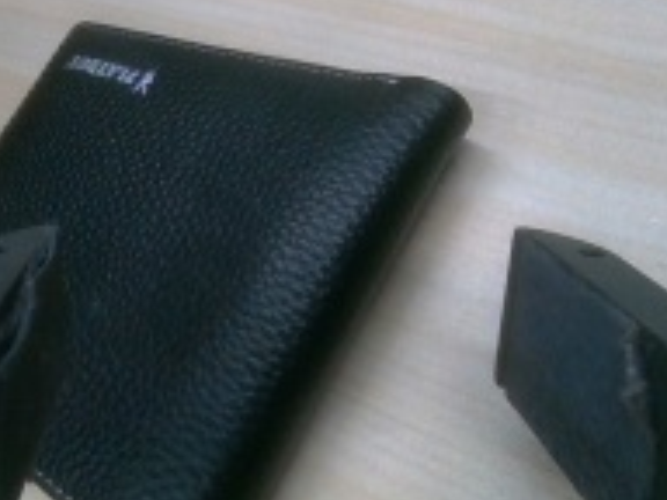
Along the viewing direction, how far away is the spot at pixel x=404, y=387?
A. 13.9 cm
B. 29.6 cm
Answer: A.
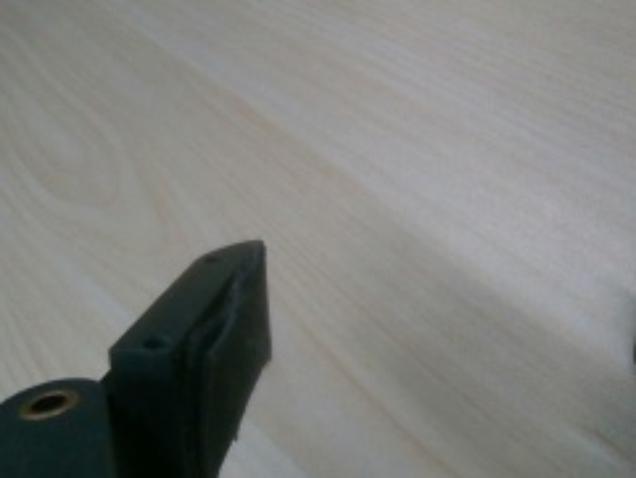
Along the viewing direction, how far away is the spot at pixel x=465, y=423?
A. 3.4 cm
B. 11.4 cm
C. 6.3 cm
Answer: B.
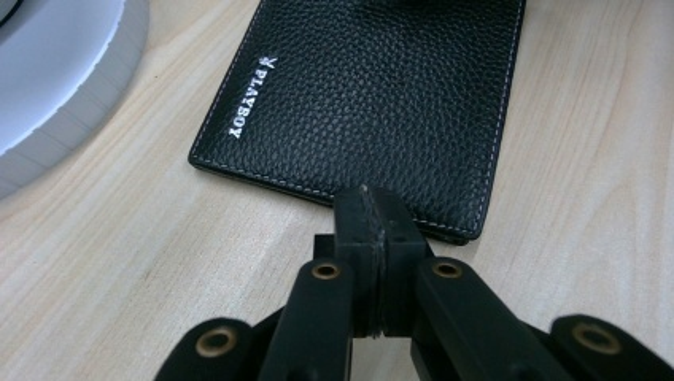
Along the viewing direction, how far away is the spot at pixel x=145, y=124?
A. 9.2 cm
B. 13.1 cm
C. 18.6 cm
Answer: B.
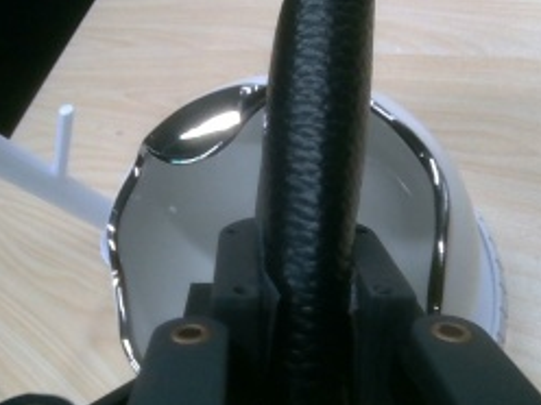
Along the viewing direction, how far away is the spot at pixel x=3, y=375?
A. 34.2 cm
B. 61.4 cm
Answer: A.
